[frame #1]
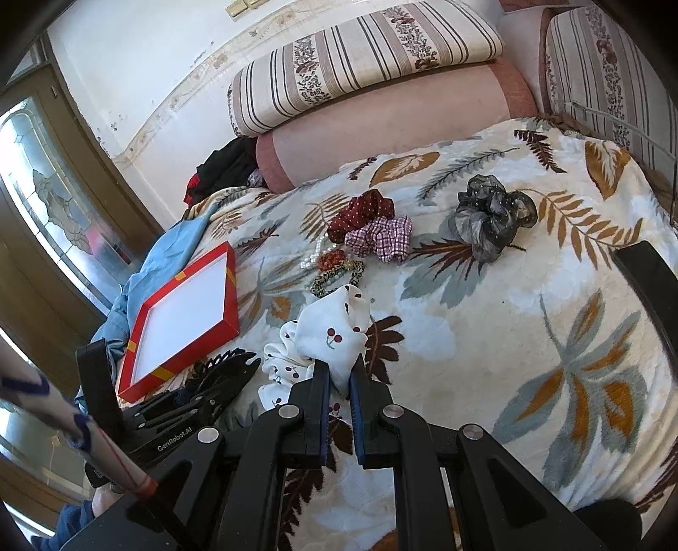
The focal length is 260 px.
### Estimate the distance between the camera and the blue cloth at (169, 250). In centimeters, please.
72.1 cm.

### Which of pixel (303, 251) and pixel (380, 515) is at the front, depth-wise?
Pixel (380, 515).

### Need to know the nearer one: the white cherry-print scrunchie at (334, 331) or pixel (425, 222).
The white cherry-print scrunchie at (334, 331).

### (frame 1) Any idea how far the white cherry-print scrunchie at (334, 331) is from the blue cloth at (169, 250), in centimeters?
82.9 cm.

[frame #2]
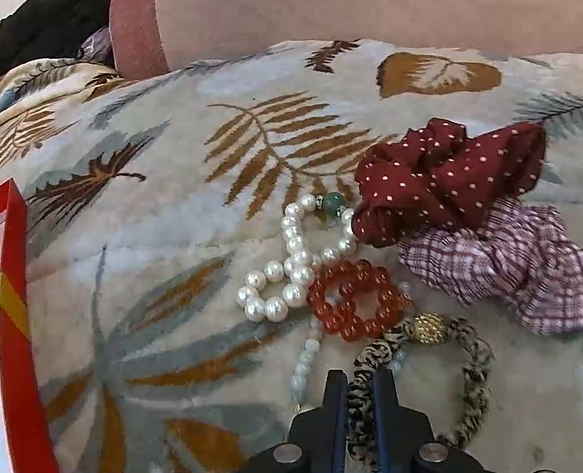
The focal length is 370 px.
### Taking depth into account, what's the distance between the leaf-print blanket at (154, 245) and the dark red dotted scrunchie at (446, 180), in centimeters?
14.2 cm.

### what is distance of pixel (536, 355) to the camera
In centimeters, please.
11.7 cm.

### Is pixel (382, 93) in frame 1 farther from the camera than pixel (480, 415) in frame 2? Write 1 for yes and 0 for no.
1

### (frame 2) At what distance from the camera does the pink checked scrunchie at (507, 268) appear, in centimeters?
10.5 cm.

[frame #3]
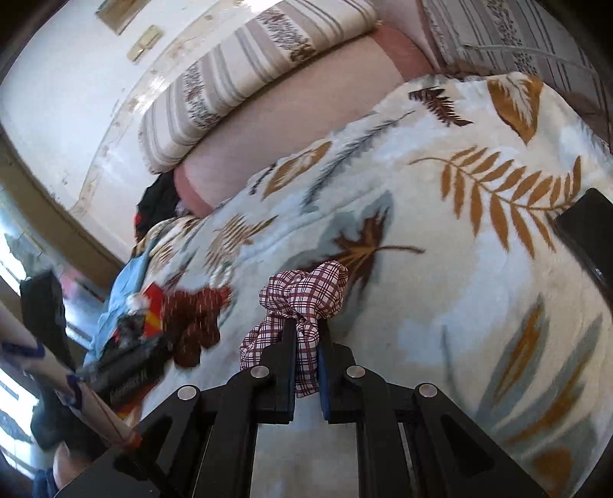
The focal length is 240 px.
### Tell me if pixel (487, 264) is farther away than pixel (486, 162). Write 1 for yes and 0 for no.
0

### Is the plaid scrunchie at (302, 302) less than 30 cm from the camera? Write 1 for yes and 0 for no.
1

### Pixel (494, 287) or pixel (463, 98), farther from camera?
Pixel (463, 98).

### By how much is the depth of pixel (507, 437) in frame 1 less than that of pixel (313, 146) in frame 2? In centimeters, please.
10.6 cm.

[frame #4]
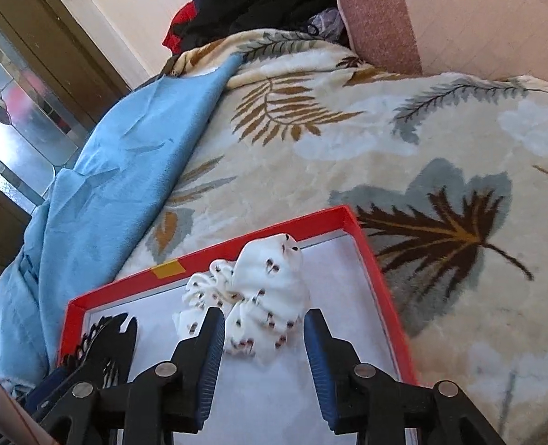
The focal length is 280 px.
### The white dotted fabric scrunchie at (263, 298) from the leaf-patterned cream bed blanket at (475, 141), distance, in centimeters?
21.9 cm.

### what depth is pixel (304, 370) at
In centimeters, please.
14.2 cm.

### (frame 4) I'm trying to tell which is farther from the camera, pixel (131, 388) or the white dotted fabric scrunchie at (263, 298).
The white dotted fabric scrunchie at (263, 298).

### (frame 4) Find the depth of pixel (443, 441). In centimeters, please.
4.5 cm.

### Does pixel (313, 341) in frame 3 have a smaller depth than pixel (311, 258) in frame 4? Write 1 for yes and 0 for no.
1

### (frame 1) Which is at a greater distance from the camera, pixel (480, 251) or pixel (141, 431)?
Pixel (480, 251).

